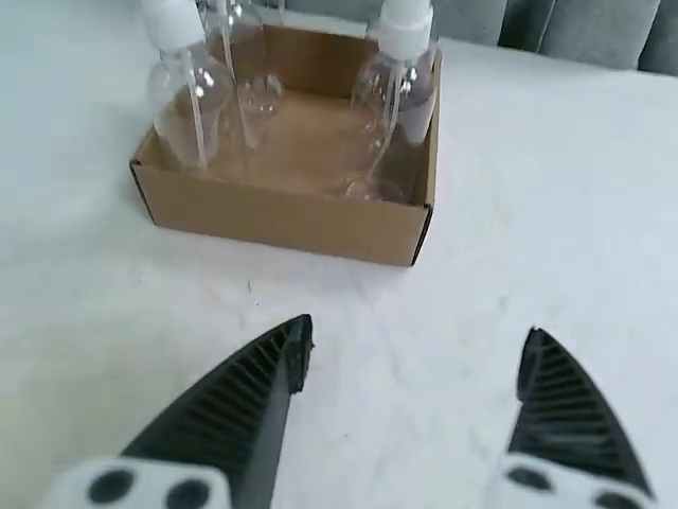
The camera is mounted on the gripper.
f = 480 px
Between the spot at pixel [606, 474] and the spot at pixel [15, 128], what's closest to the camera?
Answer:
the spot at pixel [606, 474]
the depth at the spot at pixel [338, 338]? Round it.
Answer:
25 cm
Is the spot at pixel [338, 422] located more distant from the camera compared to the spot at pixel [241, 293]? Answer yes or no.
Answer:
no
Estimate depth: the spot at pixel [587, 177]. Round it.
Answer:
36 cm
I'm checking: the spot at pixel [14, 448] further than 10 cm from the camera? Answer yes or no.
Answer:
yes
